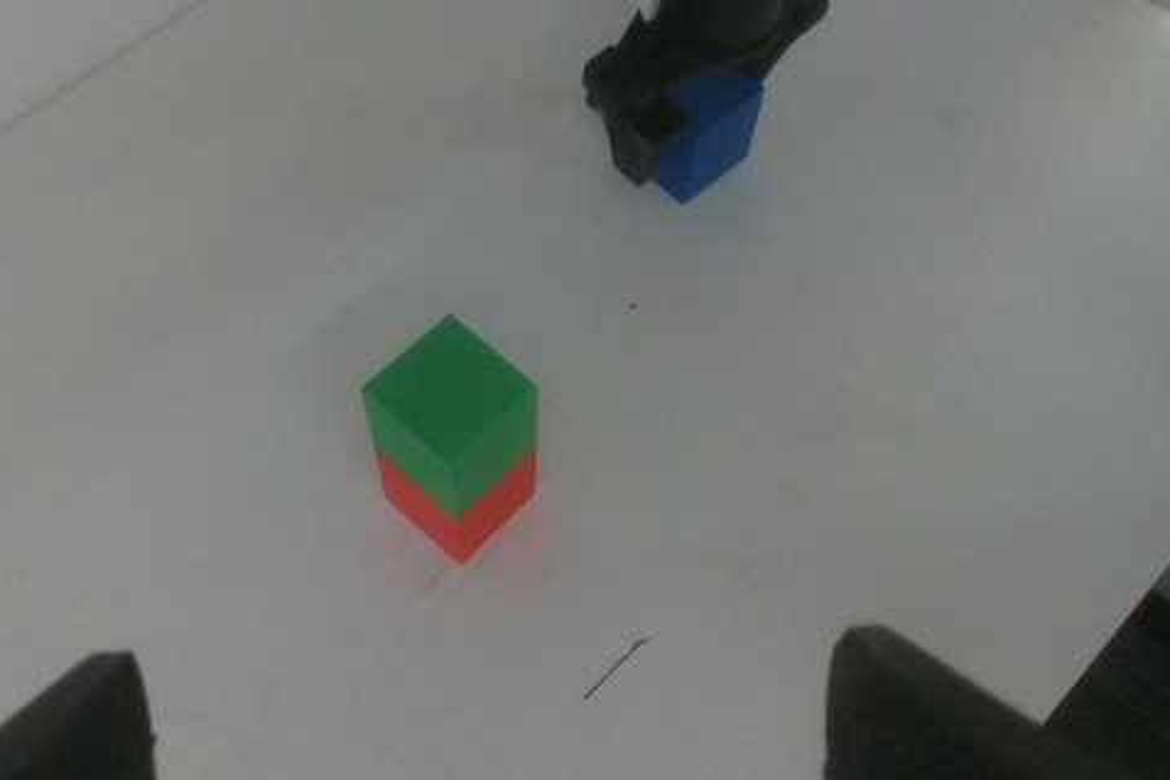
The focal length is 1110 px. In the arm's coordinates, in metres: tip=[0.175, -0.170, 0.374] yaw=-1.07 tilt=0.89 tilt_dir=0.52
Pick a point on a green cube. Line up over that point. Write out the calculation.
Green cube: pixel (450, 396)
Going straight down, the gripper lands: below the image
Offset right in the image ≈ -0.016 m
Offset up in the image ≈ 0.197 m
Image right, in the arm's axes = (cos(yaw), sin(yaw)) = (cos(-1.07), sin(-1.07)) = (0.480, -0.877)
Image up, in the arm's axes = (-sin(yaw), cos(yaw)) = (0.877, 0.480)
Move = offset right * image right + offset up * image up = -0.016 * (0.480, -0.877) + 0.197 * (0.877, 0.480) = (0.165, 0.109) m
Goal = tip + move = (0.175, -0.170) + (0.165, 0.109) = (0.340, -0.061) m
Distance to move = sqrt(0.165^2 + 0.109^2) = 0.198 m
Lined up before the move (within 0.02 m)? 0.198 >= 0.02, so no
